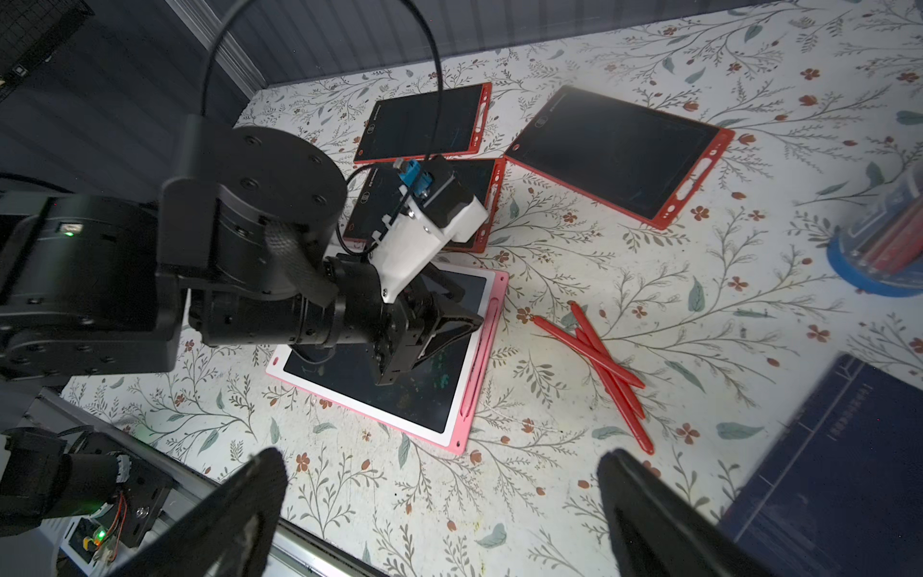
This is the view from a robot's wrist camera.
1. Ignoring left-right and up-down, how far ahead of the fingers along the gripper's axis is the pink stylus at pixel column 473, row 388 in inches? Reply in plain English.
About 7.5 in, forward only.
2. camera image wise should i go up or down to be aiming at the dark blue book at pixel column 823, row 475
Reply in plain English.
Down, as the camera sees it.
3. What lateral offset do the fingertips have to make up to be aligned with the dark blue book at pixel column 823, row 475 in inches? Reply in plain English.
Close to 10.3 in right.
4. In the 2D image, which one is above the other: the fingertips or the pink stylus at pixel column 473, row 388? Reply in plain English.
In the 2D image, the pink stylus at pixel column 473, row 388 is above the fingertips.
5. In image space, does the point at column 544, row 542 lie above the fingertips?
Nope.
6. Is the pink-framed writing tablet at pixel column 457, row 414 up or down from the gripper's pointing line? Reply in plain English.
You'd move down.
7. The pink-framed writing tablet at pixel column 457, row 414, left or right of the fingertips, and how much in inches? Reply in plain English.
Close to 0.3 in right.
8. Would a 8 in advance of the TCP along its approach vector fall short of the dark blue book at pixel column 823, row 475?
Nope
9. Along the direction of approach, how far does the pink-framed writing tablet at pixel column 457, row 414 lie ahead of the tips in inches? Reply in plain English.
Estimated 6.9 in.
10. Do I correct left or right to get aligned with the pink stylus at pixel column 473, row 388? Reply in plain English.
It's right for the pink stylus at pixel column 473, row 388.
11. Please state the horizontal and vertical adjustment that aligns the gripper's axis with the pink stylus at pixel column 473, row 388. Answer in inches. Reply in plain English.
Move the gripper 1.0 in right and 5.9 in down.
